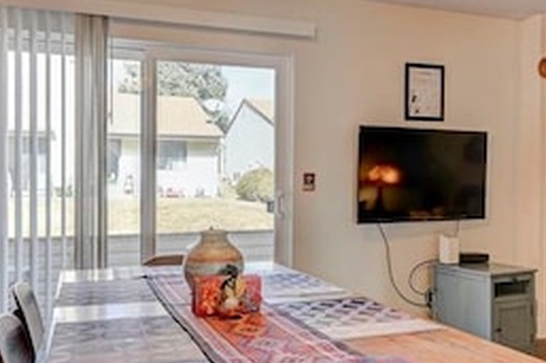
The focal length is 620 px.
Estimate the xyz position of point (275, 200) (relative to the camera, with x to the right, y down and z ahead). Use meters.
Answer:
(0.01, 0.14, 4.05)

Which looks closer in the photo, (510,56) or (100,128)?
(100,128)

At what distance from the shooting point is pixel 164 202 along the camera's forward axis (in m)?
3.79

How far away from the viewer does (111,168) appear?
3672 mm

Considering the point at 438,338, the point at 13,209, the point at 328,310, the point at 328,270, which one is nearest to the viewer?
the point at 438,338

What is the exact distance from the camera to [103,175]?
3.58 metres

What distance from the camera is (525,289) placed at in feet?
13.3

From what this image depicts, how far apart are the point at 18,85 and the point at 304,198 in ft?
6.00

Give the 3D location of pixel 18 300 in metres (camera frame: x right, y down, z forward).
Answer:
(-0.77, 0.36, 1.85)

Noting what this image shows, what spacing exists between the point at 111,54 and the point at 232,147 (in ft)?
2.92

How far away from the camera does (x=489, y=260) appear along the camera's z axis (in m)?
4.59

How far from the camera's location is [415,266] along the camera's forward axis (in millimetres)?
4439

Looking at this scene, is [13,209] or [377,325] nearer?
[377,325]

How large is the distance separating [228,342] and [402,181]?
3012 mm

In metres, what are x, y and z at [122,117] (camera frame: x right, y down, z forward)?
(-0.89, -0.36, 3.74)

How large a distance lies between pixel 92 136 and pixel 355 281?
196 cm

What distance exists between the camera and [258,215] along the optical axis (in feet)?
13.2

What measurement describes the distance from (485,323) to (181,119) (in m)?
2.31

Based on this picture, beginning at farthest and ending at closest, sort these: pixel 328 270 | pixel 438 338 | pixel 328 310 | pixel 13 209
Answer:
pixel 328 270
pixel 13 209
pixel 328 310
pixel 438 338

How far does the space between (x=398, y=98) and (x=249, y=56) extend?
3.63 ft

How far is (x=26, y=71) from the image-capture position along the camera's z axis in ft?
11.4

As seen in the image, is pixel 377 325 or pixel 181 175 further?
pixel 181 175

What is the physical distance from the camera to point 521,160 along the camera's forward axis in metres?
4.77
